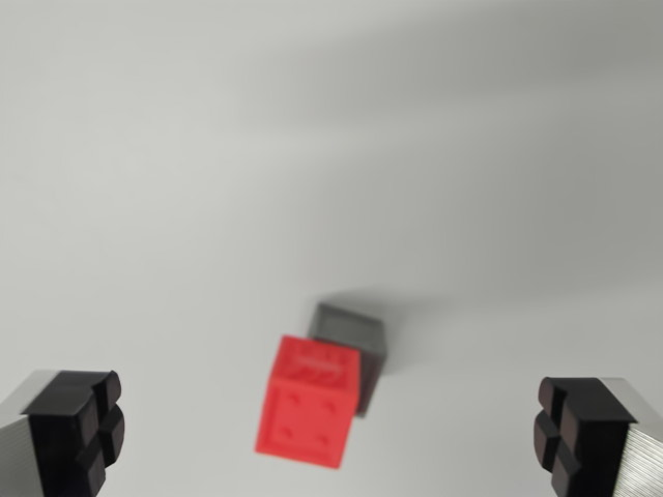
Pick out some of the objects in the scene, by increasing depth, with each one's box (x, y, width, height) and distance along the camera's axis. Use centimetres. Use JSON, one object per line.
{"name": "red toy block", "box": [256, 337, 105, 131], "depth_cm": 31.0}
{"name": "dark gray block", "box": [309, 303, 78, 113], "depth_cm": 37.9}

